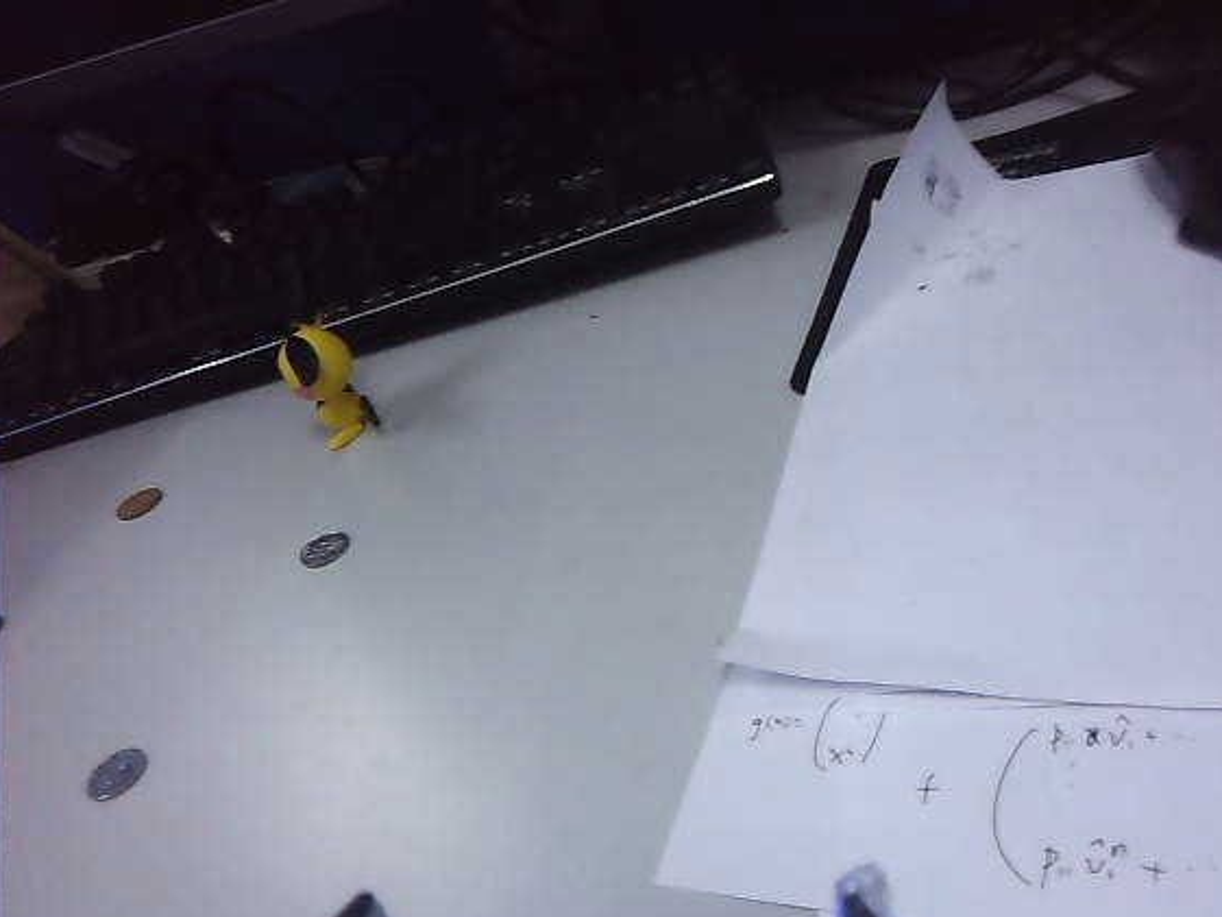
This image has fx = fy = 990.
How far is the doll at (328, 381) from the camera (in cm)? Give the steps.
Physical span ≈ 5.3 cm
Edges: (295, 332), (362, 432)
Apparent span = √((362 - 295)² + (432 - 332)²) = 120 px
Depth = focal length × physical span / apparent span = 990 × 5.3 / 120 = 43.7 cm
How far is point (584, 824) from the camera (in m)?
0.251
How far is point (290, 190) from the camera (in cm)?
63.3
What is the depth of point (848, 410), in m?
0.356
